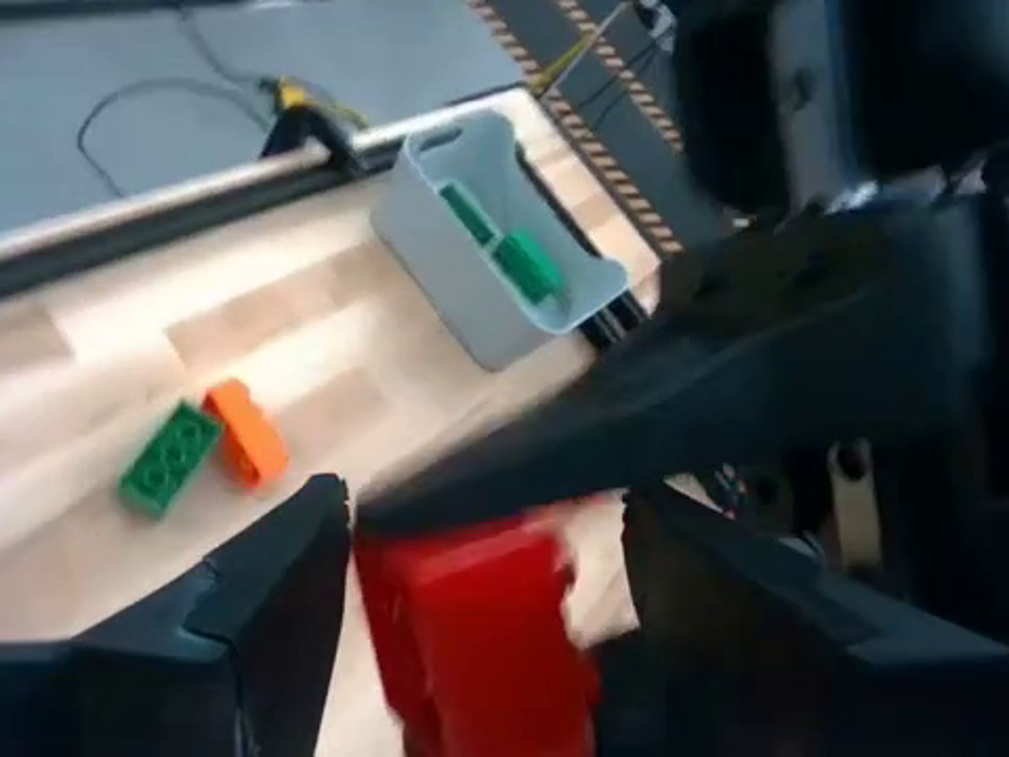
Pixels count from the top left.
If the grey bin at pixel (501, 324) were tagged 'large' and the green brick at pixel (175, 453) tagged 'small', would the tags be wrong?
no
A person stands across from the camera looking straight at it. To that person, is the orange block at pixel (255, 448) on the left or right side of the red block at pixel (488, 673)?
right
If a scanner moves across this frame left to right, which of the red block at pixel (488, 673) or the orange block at pixel (255, 448) gets scanned earlier?
the orange block
